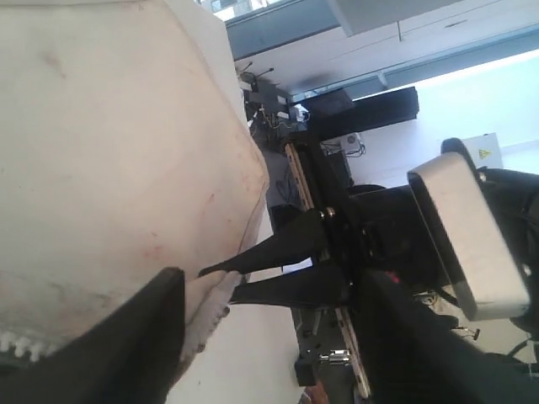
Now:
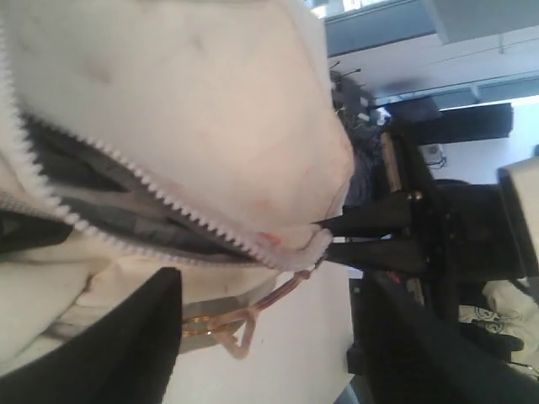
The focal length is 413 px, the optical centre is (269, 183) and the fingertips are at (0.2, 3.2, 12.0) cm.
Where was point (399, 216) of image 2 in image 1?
[315, 238]
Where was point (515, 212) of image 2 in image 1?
[432, 219]
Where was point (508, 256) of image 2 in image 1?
[430, 263]
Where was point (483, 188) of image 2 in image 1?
[397, 194]
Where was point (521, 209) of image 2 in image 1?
[437, 216]
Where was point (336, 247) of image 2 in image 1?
[246, 290]
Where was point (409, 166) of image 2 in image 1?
[319, 177]
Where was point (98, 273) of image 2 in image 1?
out of view
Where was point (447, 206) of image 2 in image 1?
[362, 219]
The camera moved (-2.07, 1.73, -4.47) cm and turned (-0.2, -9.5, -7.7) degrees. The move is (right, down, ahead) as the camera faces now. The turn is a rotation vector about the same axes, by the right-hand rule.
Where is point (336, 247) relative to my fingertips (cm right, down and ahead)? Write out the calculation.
In image 1: (246, 290)
Lens distortion: small
Corrected for the turn = (246, 290) rotated by (0.2, 9.5, 7.7) degrees = (300, 289)
Shift in y = 289 − 247 = 42 px
Pixels from centre = 289 − 183 = 106 px
Depth = (focal length × move down − pixels from centre × move ahead) / shift = (413 × 1.73 − 106 × (-4.47)) / 42 = (714.49 − (-473.82)) / 42 = 1188.31 / 42 = 28.3 cm
Right of the camera = (x − centre x) × depth / focal length = (336 − 269) × 28.3 / 413 = 4.6 cm
Down from the camera = (y − centre y) × depth / focal length = (247 − 183) × 28.3 / 413 = 4.4 cm
From the fingertips = (right, down, depth) − fingertips = (4.6, 4.4, 28.3) − (0.2, 3.2, 12.0) = (4.4, 1.2, 16.3) cm
Between the fingers? no
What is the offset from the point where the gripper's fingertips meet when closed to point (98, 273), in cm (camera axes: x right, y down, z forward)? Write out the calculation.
In image 1: out of view, so can't triangulate
Depth by eye ≈ 20.5 cm
Right of the camera = (x − centre x) × depth / focal length = (98 − 269) × 20.5 / 413 = -8.5 cm
Down from the camera = (y − centre y) × depth / focal length = (273 − 183) × 20.5 / 413 = 4.5 cm
From the fingertips = (right, down, depth) − fingertips = (-8.5, 4.5, 20.5) − (0.2, 3.2, 12.0) = (-8.7, 1.3, 8.5) cm
Between the fingers? no
